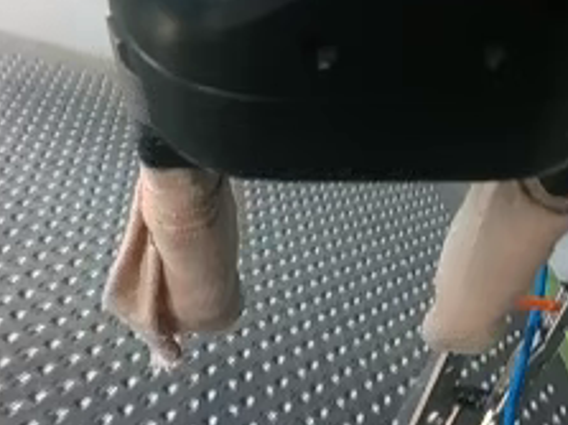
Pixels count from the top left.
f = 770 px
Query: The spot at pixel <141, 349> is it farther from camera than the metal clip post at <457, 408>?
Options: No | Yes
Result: Yes
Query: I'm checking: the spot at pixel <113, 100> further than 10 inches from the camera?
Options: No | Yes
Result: Yes
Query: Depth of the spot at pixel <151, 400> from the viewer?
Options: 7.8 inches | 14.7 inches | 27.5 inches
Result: 14.7 inches
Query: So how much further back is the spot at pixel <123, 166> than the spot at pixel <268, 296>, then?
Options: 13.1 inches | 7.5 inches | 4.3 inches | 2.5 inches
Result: 4.3 inches
